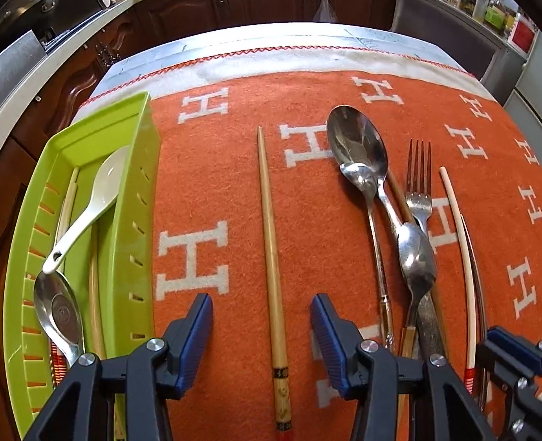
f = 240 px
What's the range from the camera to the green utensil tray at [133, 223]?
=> ~12.0 cm
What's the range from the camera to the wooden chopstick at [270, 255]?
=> ~13.4 cm
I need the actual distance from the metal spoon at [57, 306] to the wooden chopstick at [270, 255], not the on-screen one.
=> ~14.9 cm
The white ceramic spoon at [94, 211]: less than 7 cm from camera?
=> no
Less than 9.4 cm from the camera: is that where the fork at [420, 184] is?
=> no
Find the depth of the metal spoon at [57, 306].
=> ~10.5 cm
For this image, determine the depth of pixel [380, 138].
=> ~15.2 cm
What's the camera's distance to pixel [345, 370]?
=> ~6.7 cm
